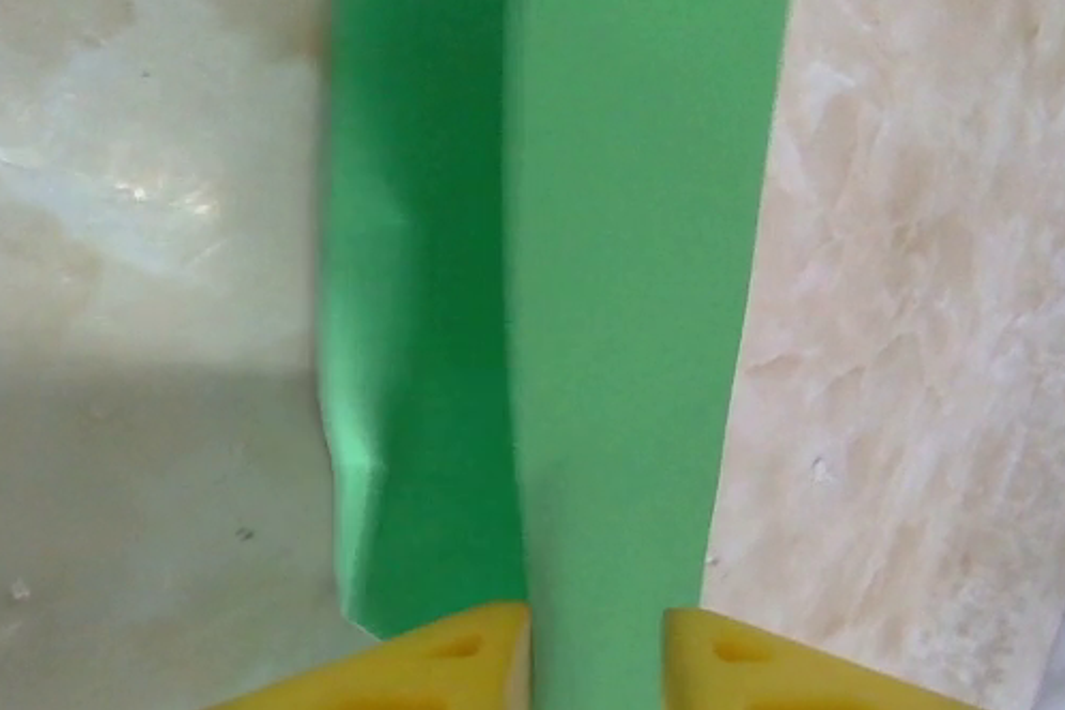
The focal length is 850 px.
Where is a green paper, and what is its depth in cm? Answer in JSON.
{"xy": [413, 285], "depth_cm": 10.9}
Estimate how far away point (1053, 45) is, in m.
0.277
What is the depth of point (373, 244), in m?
0.106
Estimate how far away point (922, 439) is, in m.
0.280
